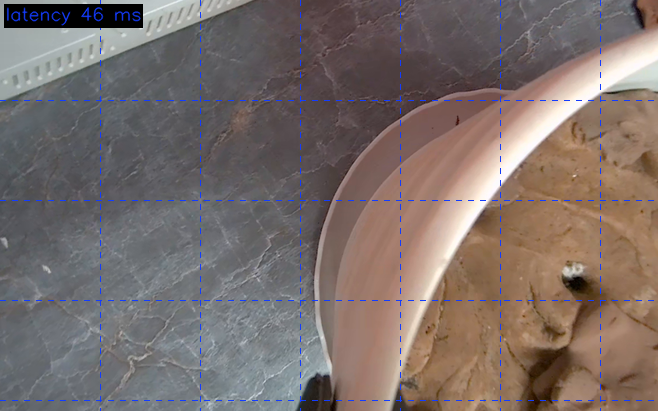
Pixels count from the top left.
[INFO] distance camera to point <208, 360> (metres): 0.243
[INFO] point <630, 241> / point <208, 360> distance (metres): 0.226
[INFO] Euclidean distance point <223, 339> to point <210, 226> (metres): 0.065
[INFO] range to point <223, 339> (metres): 0.243
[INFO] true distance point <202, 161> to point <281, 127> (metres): 0.053
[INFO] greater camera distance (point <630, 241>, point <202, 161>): point <202, 161>
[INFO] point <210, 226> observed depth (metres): 0.241
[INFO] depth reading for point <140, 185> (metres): 0.240
